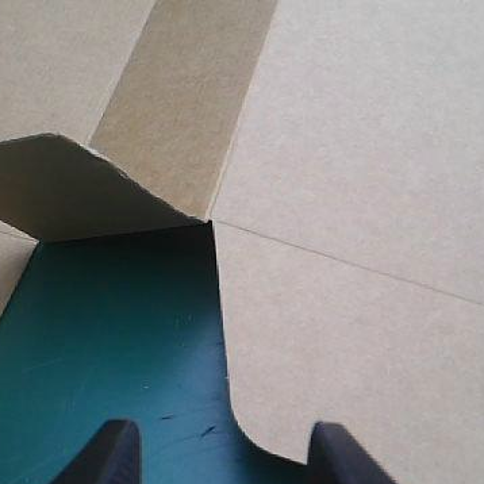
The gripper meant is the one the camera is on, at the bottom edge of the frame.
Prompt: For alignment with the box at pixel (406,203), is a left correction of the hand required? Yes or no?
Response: no

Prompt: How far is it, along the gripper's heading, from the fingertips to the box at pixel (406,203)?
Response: 8.4 inches along the approach axis.

